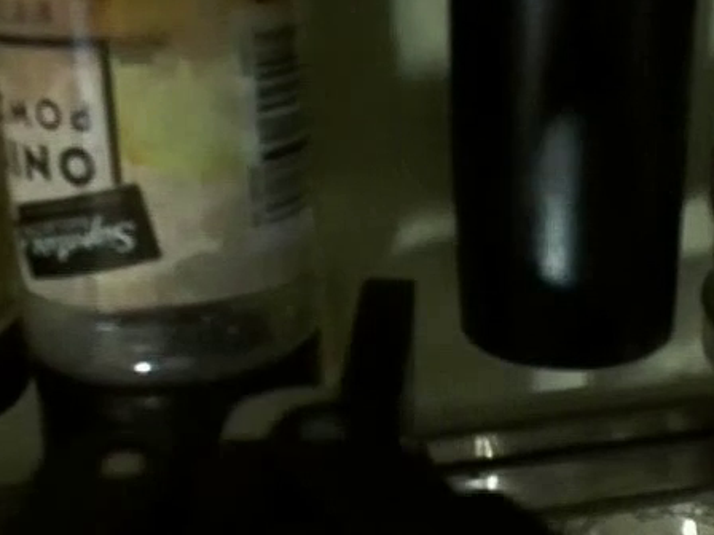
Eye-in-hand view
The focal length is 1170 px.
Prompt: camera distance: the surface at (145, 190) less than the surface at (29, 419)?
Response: yes

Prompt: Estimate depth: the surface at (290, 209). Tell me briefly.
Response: Somewhere near 16.9 centimetres.

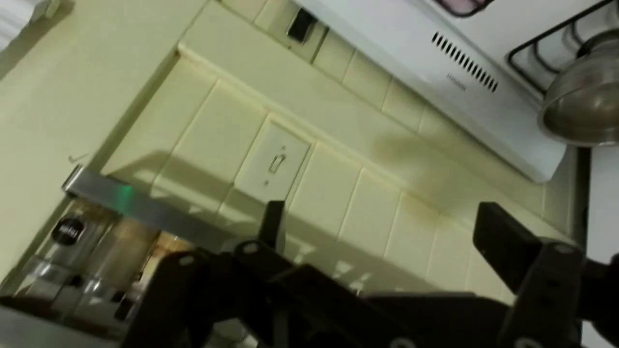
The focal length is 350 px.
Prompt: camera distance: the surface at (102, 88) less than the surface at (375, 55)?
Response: yes

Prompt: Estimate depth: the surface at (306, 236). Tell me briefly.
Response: Somewhere near 48.9 centimetres.

